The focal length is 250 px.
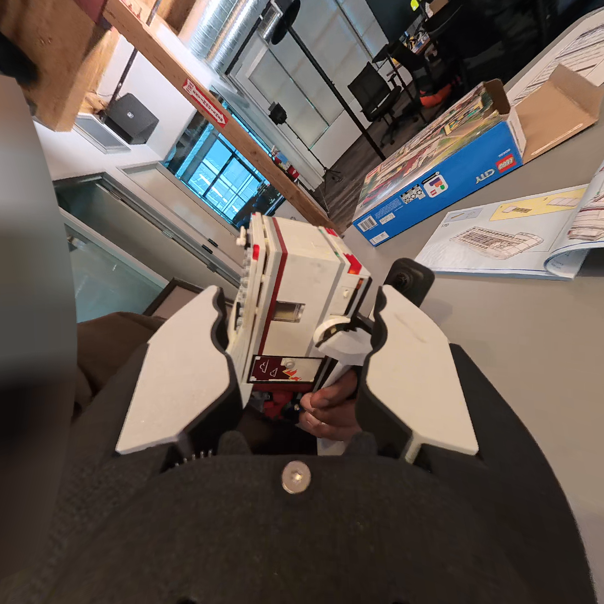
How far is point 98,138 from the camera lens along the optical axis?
2972 millimetres

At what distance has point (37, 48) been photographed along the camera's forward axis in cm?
222.3

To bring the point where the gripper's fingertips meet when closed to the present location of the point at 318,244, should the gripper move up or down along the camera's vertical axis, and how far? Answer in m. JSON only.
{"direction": "up", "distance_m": 0.029}

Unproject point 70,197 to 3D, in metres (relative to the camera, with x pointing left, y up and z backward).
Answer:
(2.383, 1.079, -2.606)

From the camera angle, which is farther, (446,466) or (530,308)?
(530,308)

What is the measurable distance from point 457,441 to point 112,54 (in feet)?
16.829

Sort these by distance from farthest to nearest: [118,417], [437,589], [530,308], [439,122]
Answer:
[439,122] → [530,308] → [118,417] → [437,589]

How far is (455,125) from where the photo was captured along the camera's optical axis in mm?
431

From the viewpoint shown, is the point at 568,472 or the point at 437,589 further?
the point at 568,472

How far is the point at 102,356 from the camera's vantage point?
0.315 meters

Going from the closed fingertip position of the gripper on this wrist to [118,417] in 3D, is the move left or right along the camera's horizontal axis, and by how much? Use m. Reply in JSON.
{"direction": "left", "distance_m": 0.046}

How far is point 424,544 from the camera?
0.136 ft

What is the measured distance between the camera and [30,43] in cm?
220.2

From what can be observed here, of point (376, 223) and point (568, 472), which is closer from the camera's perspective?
point (568, 472)

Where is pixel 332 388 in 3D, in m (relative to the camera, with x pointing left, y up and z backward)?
(-0.023, -0.067, -0.196)

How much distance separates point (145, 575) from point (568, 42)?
2.826 ft

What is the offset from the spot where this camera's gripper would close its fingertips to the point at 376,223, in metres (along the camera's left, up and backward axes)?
(-0.149, 0.149, -0.362)

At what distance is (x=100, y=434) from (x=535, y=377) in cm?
28.7

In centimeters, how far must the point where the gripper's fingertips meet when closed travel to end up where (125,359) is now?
30.0

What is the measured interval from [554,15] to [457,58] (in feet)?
2.153

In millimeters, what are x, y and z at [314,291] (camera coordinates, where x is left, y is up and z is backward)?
(-8, 7, -158)

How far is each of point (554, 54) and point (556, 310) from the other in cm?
60.5

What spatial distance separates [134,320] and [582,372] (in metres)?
0.507

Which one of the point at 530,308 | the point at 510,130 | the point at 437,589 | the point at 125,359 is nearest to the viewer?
the point at 437,589

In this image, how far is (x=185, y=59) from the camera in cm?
339.5

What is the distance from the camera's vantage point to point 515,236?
301 millimetres

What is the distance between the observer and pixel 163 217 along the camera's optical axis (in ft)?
9.869
